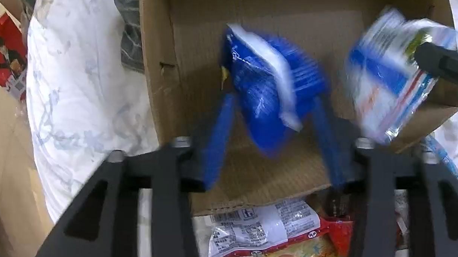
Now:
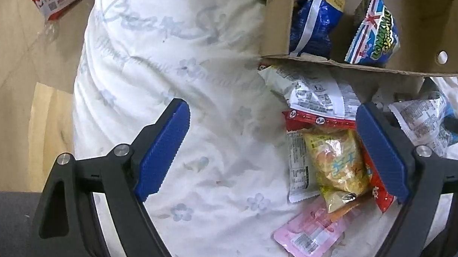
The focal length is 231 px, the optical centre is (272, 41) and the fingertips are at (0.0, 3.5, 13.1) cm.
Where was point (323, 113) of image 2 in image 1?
[257, 247]
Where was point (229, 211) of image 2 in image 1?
out of view
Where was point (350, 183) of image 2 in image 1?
out of view
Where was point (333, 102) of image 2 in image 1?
[268, 232]
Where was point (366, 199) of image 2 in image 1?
out of view
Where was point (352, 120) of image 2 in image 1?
[300, 235]
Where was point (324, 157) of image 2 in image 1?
out of view
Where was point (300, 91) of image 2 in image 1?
[220, 239]
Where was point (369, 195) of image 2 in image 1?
out of view
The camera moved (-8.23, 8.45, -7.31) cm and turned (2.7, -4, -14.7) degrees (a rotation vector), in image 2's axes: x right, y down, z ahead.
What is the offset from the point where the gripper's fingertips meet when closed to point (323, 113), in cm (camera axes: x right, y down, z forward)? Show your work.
In image 1: (257, 247)
Lens distortion: too large to triangulate
Depth by eye: about 18.0 cm
Right of the camera: about 4.2 cm
Down from the camera: about 6.0 cm
From the fingertips = (right, down, depth) - fingertips = (4.2, 6.0, 18.0) - (0.0, 3.5, 13.1) = (4.2, 2.5, 4.9) cm
Would closing now pinch that exact spot? no
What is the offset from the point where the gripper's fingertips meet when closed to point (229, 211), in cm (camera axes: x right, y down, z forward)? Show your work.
In image 1: out of view, so can't triangulate
Depth by eye: about 18.1 cm
Right of the camera: about -4.3 cm
Down from the camera: about 17.0 cm
From the fingertips = (right, down, depth) - fingertips = (-4.3, 17.0, 18.1) - (0.0, 3.5, 13.1) = (-4.3, 13.5, 5.0) cm
Would closing now pinch that exact spot? no
